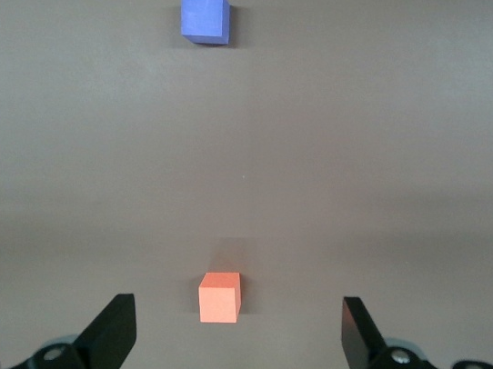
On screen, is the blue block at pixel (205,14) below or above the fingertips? above
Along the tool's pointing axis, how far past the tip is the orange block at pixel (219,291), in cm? 40 centimetres
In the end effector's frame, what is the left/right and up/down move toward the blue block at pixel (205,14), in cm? 7 centimetres left / 25 centimetres up
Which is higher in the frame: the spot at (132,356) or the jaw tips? the jaw tips
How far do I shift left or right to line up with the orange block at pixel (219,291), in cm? 6 centimetres left
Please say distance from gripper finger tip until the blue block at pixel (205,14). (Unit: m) 0.44 metres
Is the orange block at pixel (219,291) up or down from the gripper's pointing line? down
